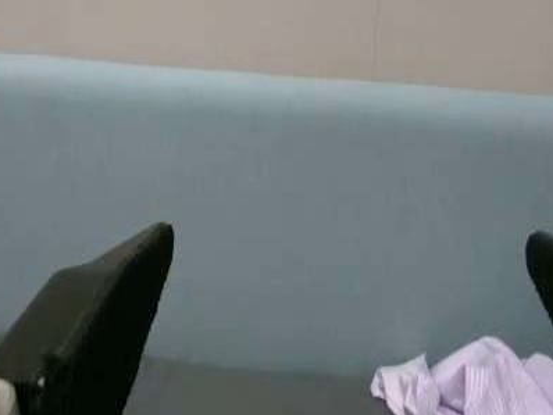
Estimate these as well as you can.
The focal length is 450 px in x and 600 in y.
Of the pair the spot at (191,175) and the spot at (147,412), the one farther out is the spot at (191,175).
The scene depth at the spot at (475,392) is 479 millimeters.
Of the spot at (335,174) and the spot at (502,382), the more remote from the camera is the spot at (335,174).
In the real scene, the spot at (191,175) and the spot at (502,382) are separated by 493 millimeters, point to point.
